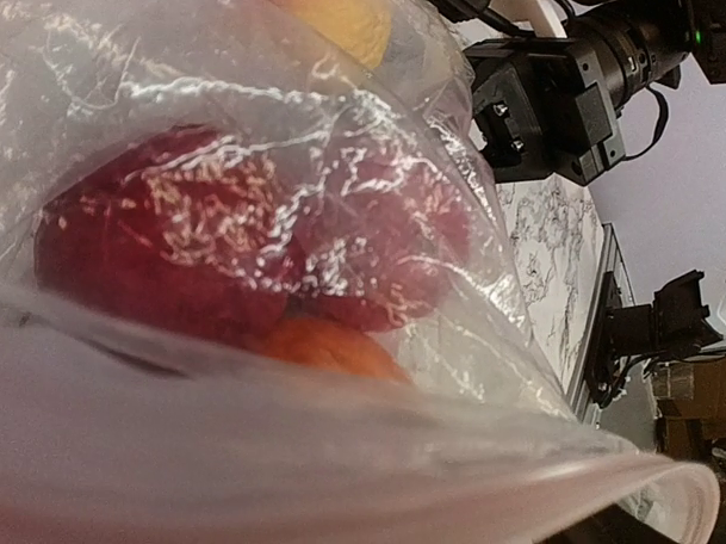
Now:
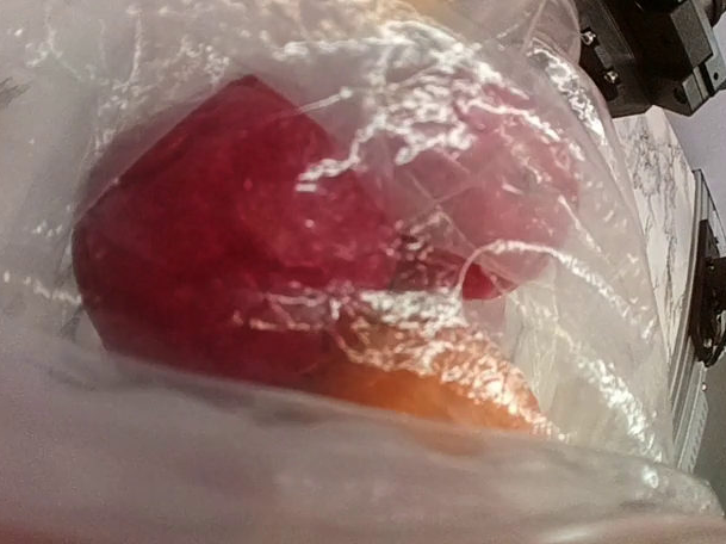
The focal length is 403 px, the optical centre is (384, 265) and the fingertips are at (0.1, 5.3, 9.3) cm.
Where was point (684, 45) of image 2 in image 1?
[585, 126]
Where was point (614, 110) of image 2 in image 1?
[513, 175]
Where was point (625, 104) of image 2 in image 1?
[527, 170]
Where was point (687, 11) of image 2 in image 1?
[592, 95]
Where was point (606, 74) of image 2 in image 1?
[512, 143]
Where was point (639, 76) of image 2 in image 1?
[543, 147]
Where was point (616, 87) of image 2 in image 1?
[521, 155]
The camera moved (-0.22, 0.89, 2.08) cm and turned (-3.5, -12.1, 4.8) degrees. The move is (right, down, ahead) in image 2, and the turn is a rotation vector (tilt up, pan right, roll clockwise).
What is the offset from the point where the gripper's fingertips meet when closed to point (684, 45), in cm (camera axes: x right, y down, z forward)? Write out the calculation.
Same point in image 1: (585, 126)
Lens distortion: too large to triangulate
Depth by eye ≈ 11.0 cm
Right of the camera ≈ 11.7 cm
Down from the camera ≈ -8.5 cm
From the fingertips = (right, down, depth) - fingertips = (11.7, -8.5, 11.0) - (0.1, 5.3, 9.3) = (11.6, -13.8, 1.7) cm
Between the fingers? no
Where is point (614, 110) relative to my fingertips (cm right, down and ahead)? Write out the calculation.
Same point in image 1: (513, 175)
Lens distortion: too large to triangulate
Depth by eye ≈ 15.5 cm
Right of the camera ≈ 10.6 cm
Down from the camera ≈ -7.1 cm
From the fingertips = (right, down, depth) - fingertips = (10.6, -7.1, 15.5) - (0.1, 5.3, 9.3) = (10.5, -12.4, 6.2) cm
Between the fingers? no
